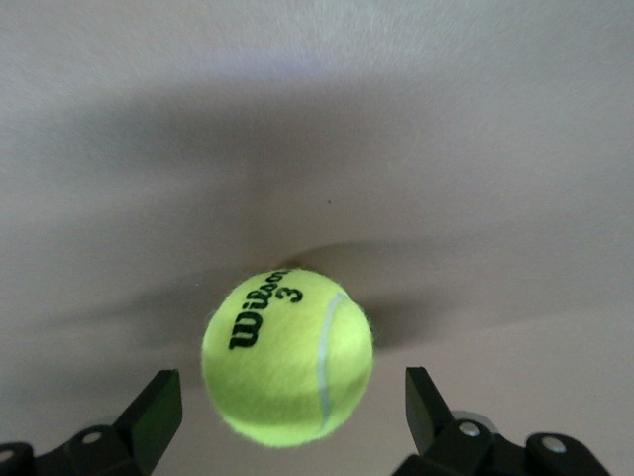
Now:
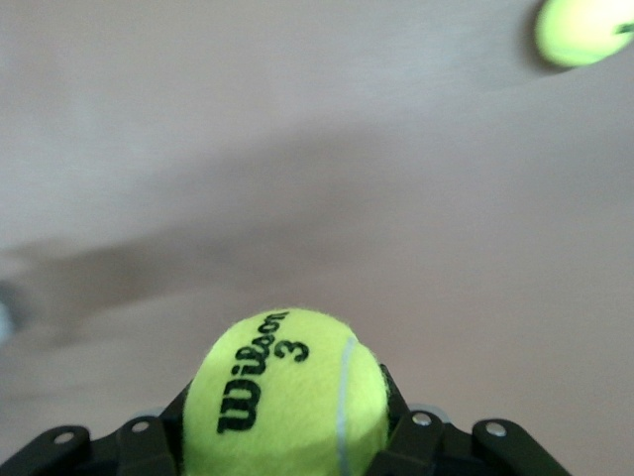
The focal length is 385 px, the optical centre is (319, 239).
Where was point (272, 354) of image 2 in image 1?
moved
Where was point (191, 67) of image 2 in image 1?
out of view
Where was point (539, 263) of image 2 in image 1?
[411, 209]
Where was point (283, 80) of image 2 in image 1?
out of view
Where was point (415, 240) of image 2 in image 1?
[100, 141]
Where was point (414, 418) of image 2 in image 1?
on the gripper
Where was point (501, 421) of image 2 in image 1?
on the gripper
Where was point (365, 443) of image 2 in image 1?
moved
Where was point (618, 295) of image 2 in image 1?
[577, 285]
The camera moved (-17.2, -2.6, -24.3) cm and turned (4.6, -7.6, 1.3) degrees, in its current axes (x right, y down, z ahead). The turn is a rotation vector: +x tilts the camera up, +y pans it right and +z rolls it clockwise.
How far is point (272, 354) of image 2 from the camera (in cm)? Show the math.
Match in image 1: it moved, so can't triangulate
Depth by eye: about 11.7 cm
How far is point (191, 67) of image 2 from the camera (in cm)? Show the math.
Match in image 1: out of view, so can't triangulate
Depth by eye: about 37.6 cm
